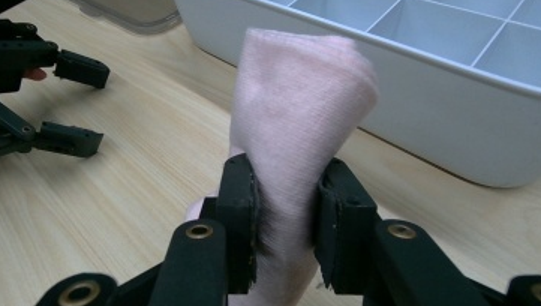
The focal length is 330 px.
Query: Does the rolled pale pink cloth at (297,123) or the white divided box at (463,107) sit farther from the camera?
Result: white divided box
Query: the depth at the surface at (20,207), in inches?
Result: 9
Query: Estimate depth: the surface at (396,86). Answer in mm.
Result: 175
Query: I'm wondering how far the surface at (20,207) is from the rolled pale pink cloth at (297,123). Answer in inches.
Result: 9
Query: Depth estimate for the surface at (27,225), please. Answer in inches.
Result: 8
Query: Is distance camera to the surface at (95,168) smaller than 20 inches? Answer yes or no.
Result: Yes
